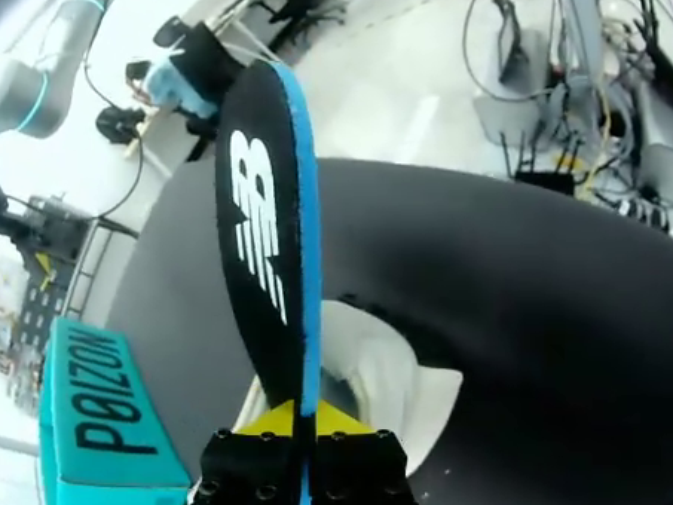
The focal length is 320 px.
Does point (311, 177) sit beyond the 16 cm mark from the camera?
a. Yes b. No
b

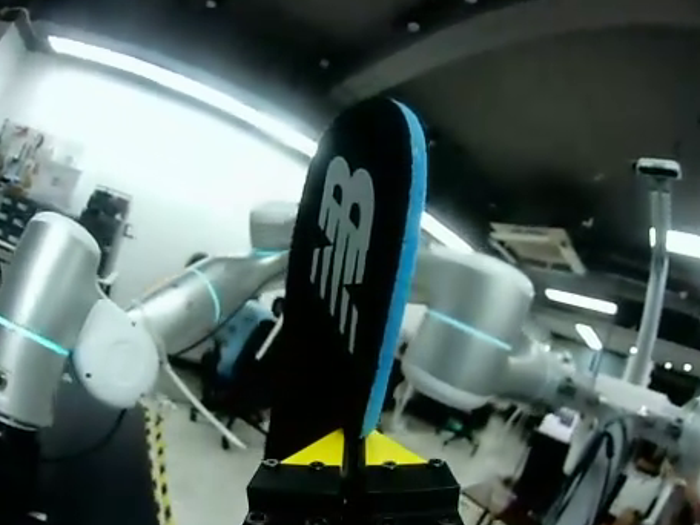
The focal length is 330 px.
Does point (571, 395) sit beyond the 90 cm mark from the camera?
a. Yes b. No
b

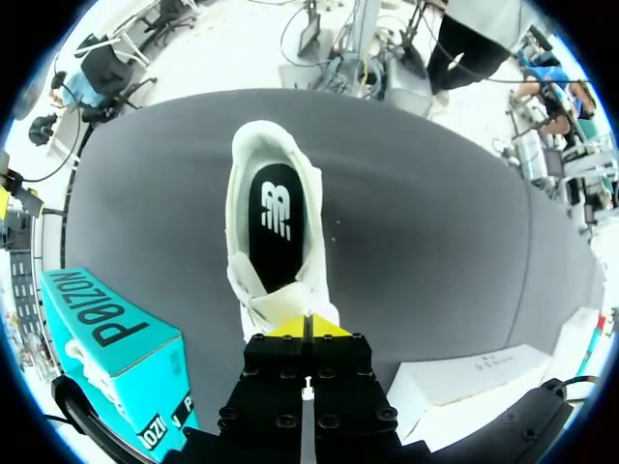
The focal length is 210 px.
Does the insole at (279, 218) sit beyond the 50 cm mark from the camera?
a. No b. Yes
a

